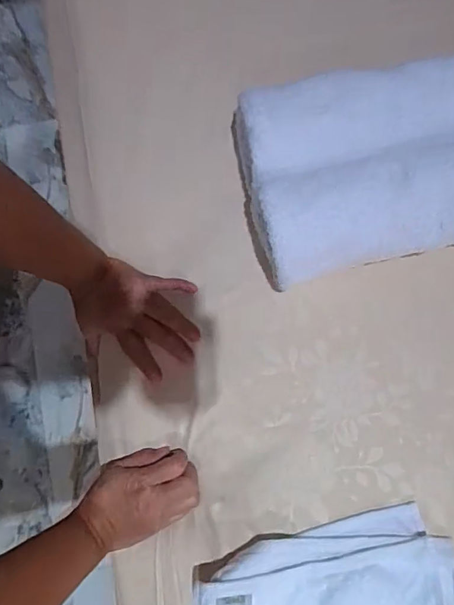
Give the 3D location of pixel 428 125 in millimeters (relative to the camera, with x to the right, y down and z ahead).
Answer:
(207, -181, 456)

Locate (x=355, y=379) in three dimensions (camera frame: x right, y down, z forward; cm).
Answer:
(13.8, 8.3, 47.8)

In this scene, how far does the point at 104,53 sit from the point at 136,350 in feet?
2.994

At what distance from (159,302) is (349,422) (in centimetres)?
25.0

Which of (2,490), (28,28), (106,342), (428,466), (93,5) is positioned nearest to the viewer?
(428,466)

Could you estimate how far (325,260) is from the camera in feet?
1.459

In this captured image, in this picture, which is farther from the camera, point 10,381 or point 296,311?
point 10,381

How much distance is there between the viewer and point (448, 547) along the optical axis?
422 millimetres

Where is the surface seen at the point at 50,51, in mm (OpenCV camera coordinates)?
(-426, -617, 1204)

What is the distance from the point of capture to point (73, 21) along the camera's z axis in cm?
111.5

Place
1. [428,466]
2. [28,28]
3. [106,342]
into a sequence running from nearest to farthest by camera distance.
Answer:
1. [428,466]
2. [106,342]
3. [28,28]

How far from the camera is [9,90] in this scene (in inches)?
45.48

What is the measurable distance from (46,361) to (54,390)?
2.59 inches

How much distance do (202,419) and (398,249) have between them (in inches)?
10.74

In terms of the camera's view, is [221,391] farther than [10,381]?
No

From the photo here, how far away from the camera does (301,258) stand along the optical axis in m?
0.440

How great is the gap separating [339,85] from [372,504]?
1.379 ft

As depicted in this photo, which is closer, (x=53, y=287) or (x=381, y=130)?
(x=381, y=130)

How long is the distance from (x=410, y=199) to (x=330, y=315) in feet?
0.474

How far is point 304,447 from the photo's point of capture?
0.474m

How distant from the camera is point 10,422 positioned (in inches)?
38.81

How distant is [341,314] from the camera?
48.9 cm

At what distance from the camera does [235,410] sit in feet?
1.621
